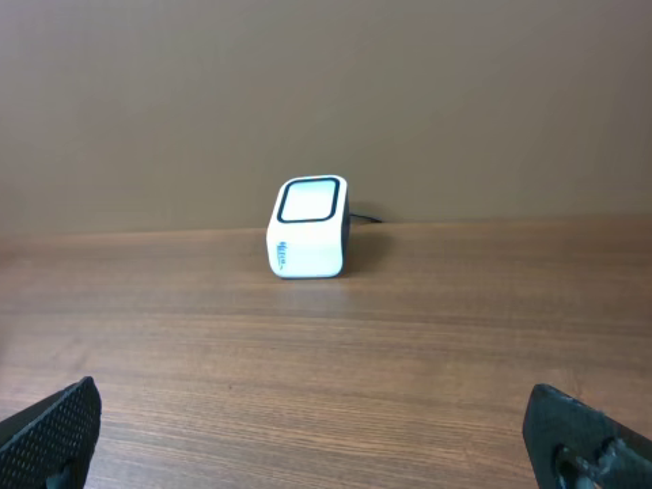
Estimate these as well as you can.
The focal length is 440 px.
The distance from the camera to the spot at column 342, row 231 exceeds that to the spot at column 511, row 298 by 81 mm.
Looking through the camera, the spot at column 313, row 303 is about 471 mm away.
From the viewpoint of this photo, the spot at column 586, row 154 is 535 mm away.
The distance between the lens and the spot at column 258, row 276 is 541 mm.
Between the spot at column 222, row 87 and the spot at column 281, row 467, the one that comes first in depth is the spot at column 281, row 467.
